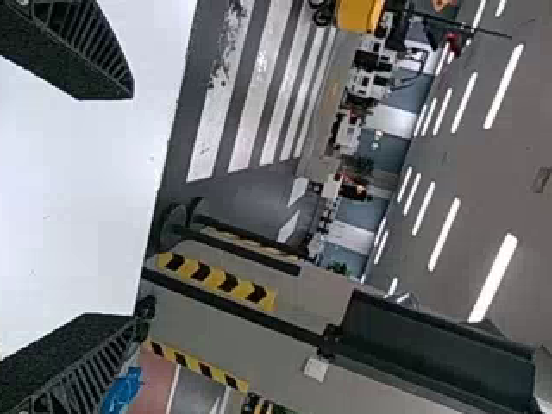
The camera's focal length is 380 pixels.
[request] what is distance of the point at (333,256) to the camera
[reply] 1423 centimetres.
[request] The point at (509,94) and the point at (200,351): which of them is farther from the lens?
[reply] The point at (509,94).
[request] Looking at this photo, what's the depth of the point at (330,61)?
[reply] 607 centimetres.
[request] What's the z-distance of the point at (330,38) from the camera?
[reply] 548 centimetres.
